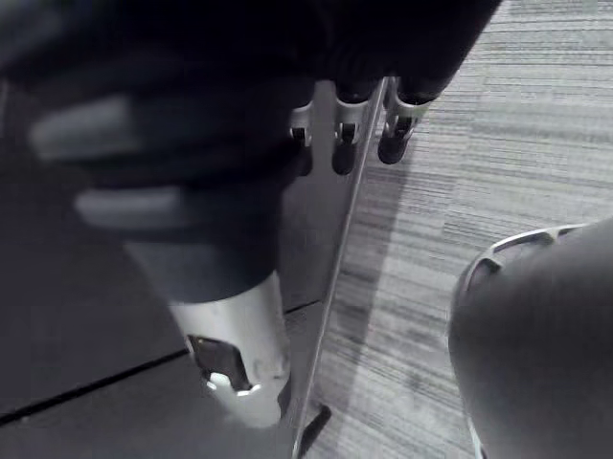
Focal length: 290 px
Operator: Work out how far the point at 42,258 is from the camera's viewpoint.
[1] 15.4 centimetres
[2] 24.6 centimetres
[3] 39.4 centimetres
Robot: [1]
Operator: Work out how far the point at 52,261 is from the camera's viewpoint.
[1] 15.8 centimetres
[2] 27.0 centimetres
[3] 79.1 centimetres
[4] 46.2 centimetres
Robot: [1]
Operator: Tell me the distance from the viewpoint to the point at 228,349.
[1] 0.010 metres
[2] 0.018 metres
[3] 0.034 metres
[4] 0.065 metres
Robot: [4]
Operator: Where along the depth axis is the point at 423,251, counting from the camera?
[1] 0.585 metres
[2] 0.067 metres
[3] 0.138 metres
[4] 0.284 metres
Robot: [1]
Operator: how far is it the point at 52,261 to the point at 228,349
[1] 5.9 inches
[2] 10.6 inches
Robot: [1]
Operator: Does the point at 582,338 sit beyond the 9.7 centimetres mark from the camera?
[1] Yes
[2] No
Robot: [1]
